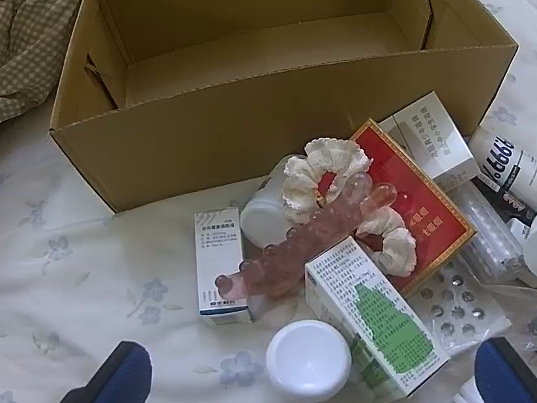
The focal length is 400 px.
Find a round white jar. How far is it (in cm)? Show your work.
Location: (309, 362)
Edges: (277, 392), (338, 331)
Size in the image = sqrt((338 - 277)^2 + (392 - 331)^2) = 86 px
Actual size ≈ 3.8 cm
Depth = focal length * actual size / size in the image = 400 * 3.8 / 86 = 17.7 cm
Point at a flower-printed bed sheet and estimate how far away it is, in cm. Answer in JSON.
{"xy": [19, 342], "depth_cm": 21.4}
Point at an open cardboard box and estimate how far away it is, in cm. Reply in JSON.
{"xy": [274, 107], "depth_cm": 20.0}
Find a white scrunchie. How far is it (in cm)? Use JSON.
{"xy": [326, 176], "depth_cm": 19.6}
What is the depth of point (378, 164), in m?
0.201
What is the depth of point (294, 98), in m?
0.197
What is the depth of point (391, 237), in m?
0.187
